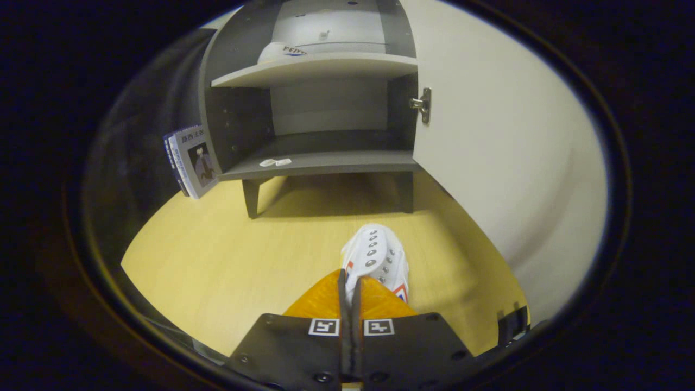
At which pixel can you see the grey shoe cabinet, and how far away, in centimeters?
[320,163], 27.3 centimeters

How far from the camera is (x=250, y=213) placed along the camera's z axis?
350 mm

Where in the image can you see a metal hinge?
(422, 105)

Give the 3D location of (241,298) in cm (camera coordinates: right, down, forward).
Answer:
(-17.3, 17.4, 19.9)

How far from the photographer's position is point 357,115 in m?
0.487

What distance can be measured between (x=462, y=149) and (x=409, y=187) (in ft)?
0.648

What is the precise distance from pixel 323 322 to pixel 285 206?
1.154ft

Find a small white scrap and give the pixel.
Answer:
[277, 163]

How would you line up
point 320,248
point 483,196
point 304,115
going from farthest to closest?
point 304,115 → point 320,248 → point 483,196

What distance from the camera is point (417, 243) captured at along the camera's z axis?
29.3cm

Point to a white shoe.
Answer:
(375, 258)

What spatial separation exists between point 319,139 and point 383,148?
0.549ft

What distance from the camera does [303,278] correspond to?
0.245 meters

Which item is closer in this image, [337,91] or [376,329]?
[376,329]

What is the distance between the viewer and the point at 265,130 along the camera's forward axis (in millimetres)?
431

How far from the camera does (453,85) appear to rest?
0.424 feet

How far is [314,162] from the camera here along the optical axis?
278 millimetres

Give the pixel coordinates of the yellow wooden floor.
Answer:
(218,255)

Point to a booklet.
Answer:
[191, 161]

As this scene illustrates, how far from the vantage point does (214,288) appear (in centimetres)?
20.4

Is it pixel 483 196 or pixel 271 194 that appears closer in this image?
pixel 483 196

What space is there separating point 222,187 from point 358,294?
0.585 meters

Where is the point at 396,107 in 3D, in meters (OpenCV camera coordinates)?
(0.118, -0.288, 0.396)
